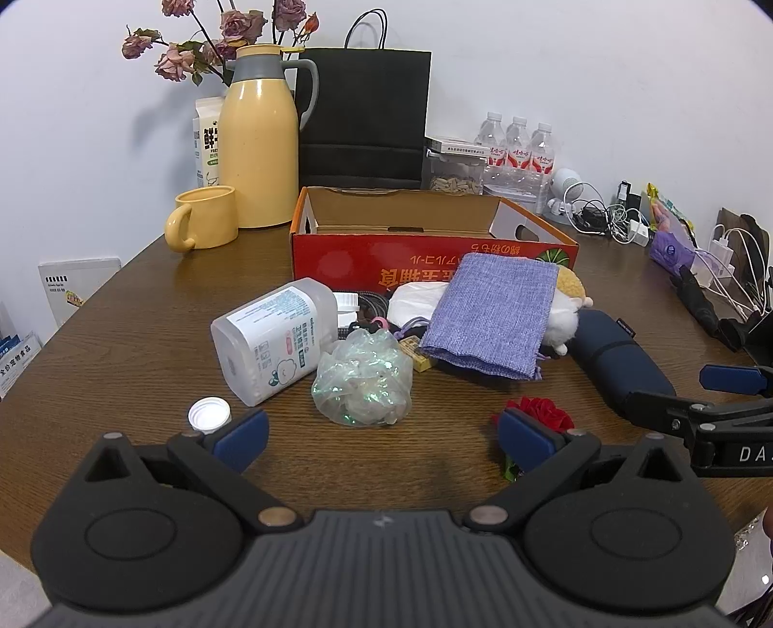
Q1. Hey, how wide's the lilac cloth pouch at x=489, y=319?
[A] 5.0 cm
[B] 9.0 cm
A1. [B] 9.0 cm

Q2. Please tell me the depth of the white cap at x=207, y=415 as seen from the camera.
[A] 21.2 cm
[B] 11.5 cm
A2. [A] 21.2 cm

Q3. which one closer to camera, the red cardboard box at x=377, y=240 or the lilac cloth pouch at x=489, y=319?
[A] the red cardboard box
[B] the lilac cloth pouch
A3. [B] the lilac cloth pouch

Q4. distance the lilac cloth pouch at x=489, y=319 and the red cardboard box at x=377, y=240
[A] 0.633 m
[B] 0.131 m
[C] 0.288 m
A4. [B] 0.131 m

